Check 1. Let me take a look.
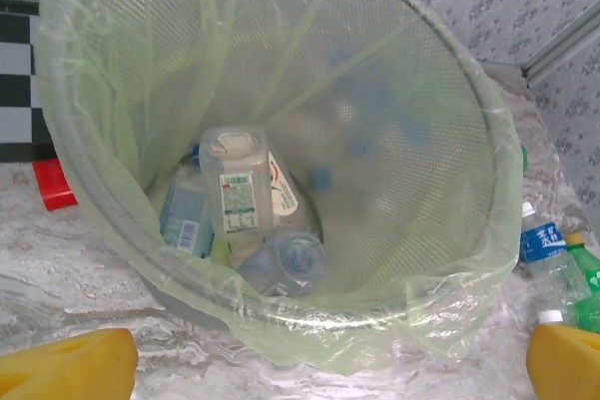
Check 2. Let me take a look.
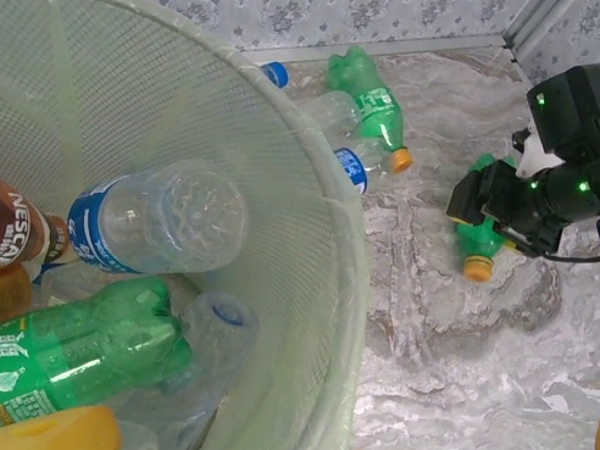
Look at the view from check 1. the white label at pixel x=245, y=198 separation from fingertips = 10.2 in.
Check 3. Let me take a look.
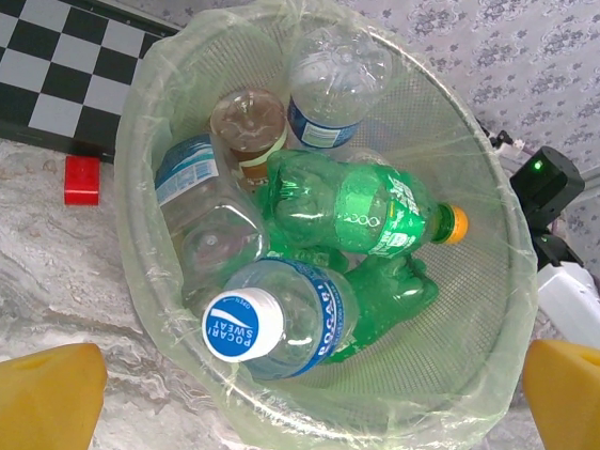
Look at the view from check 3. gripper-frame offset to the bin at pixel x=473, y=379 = Right 3.6 in / down 4.6 in / forward 4.1 in.
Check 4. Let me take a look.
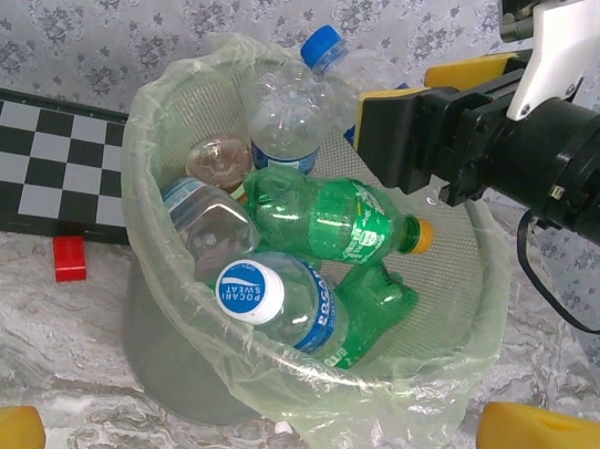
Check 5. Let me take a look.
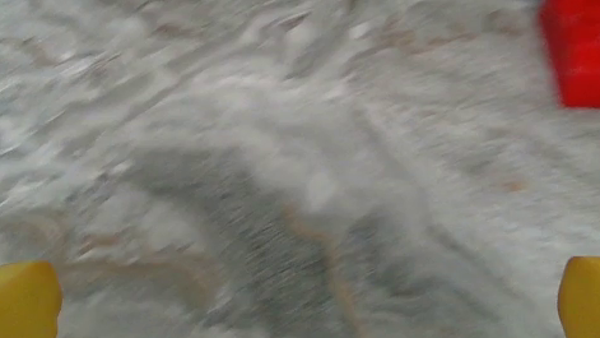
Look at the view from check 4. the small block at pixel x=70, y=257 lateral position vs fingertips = Left 8.2 in.
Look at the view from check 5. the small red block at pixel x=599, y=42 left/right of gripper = Right.
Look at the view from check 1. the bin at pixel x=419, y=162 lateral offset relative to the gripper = Right 3.0 in.
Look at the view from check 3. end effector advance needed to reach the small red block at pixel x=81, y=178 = 13.0 in.
